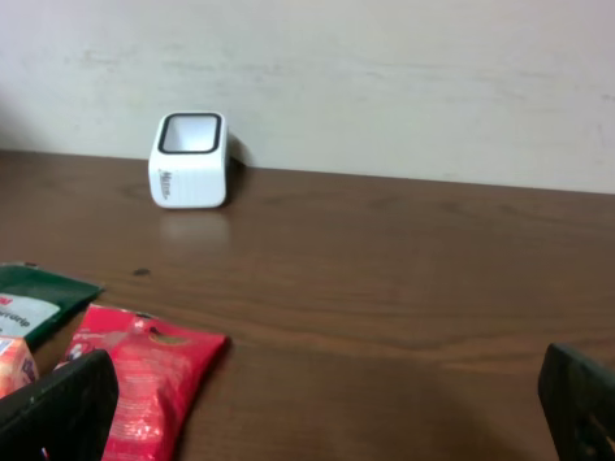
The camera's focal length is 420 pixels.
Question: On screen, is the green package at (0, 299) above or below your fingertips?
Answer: above

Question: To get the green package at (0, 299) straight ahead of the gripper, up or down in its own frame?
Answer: down

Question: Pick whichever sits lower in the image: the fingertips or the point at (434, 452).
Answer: the point at (434, 452)

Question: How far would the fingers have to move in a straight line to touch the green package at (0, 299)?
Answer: 35.2 centimeters

